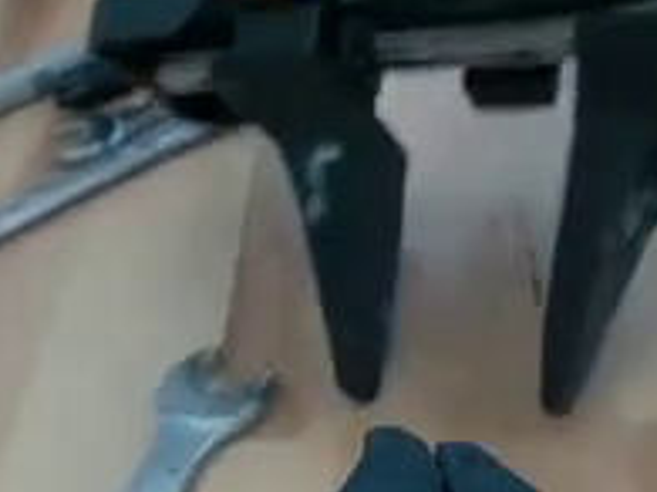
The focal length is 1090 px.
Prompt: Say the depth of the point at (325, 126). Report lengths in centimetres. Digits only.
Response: 24.2

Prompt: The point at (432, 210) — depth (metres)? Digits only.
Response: 0.287

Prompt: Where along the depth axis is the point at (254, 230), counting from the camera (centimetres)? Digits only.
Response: 29.3

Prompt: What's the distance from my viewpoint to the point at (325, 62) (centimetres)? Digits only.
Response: 24.1

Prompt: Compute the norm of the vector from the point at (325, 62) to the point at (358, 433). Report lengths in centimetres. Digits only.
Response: 8.1

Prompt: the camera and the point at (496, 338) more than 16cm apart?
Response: yes

